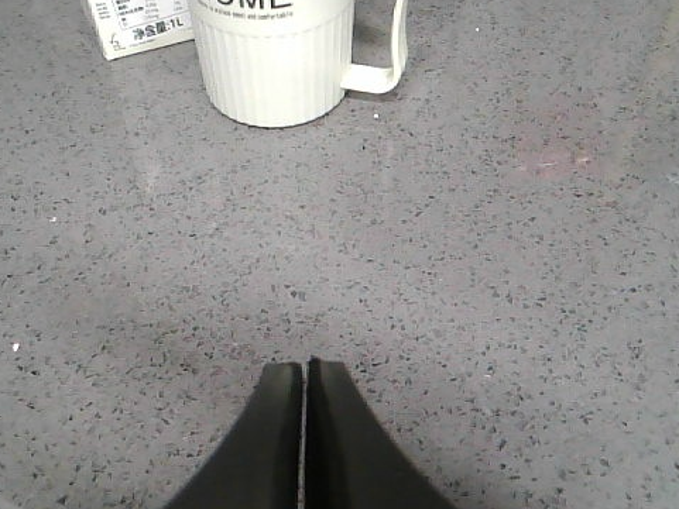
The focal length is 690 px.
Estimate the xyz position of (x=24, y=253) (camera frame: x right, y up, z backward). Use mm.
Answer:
(-133, 1, -289)

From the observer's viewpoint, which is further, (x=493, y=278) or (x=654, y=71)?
(x=654, y=71)

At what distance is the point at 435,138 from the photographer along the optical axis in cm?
33.9

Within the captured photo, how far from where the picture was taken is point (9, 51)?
0.38 metres

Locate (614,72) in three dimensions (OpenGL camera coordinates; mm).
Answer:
(144, 96, -374)

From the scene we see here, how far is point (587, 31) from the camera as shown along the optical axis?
398 millimetres

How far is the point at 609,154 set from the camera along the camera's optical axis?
13.12 inches

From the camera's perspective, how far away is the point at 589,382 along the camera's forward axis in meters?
0.25

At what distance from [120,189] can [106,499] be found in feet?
0.47

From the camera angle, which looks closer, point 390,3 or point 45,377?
point 45,377

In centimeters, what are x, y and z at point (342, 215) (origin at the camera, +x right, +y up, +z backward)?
(0.1, 1.7, -30.6)

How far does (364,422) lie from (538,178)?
252mm

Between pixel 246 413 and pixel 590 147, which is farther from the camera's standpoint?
pixel 590 147

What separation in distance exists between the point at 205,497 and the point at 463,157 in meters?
0.28

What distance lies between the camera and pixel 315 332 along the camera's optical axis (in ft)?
0.87

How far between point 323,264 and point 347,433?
19.9 cm

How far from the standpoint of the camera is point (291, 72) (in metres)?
0.32

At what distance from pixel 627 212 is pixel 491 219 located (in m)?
0.06

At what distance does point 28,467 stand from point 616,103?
1.020 feet

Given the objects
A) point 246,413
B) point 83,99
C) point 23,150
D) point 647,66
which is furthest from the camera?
point 647,66

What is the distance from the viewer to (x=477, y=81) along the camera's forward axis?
36.8 centimetres

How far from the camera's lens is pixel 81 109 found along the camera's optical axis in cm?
34.9

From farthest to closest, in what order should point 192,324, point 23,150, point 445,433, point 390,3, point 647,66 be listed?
point 390,3, point 647,66, point 23,150, point 192,324, point 445,433
